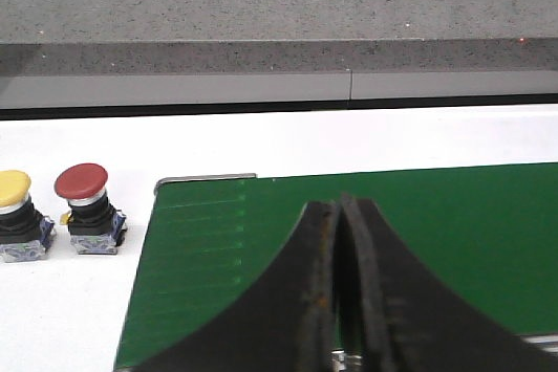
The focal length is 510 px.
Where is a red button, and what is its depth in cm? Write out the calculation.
Location: (85, 192)
Opposite edges: (56, 181), (106, 181)
Size in the image = 106 - 56 = 50 px
True size ~ 3.7 cm
Depth = focal length * true size / size in the image = 510 * 3.7 / 50 = 37.7 cm
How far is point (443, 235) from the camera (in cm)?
37.3
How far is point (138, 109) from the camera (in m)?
0.591
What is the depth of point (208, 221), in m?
0.377
